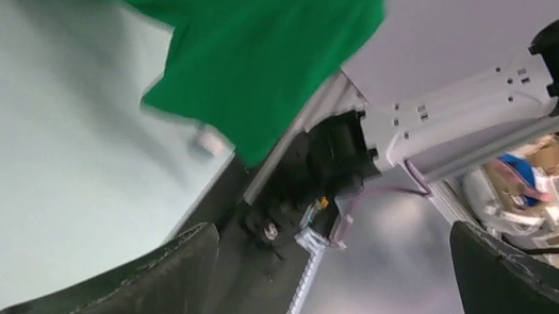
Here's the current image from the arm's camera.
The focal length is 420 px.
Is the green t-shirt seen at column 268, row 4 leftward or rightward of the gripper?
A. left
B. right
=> A
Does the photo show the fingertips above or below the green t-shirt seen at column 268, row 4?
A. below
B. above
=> A
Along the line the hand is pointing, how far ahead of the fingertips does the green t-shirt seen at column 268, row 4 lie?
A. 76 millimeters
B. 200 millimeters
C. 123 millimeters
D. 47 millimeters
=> B
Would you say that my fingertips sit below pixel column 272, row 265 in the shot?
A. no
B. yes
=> A
